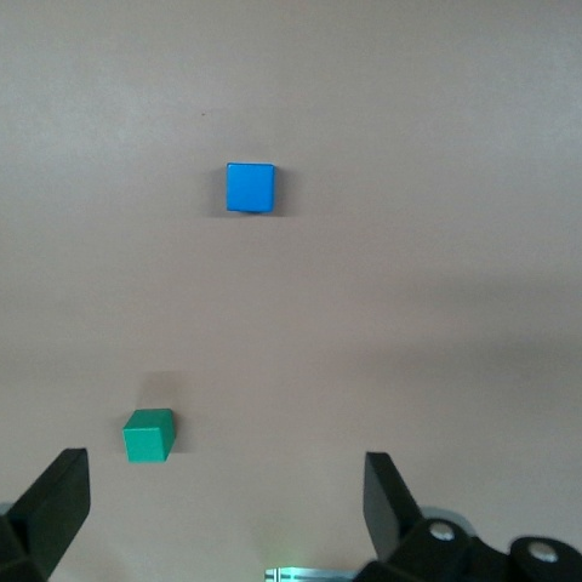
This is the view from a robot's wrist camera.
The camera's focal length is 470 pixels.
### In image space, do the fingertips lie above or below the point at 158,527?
above

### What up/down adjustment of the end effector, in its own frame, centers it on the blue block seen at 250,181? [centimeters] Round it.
up by 14cm

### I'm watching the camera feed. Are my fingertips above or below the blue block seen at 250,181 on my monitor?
below

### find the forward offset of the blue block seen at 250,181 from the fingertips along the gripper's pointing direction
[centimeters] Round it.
35cm

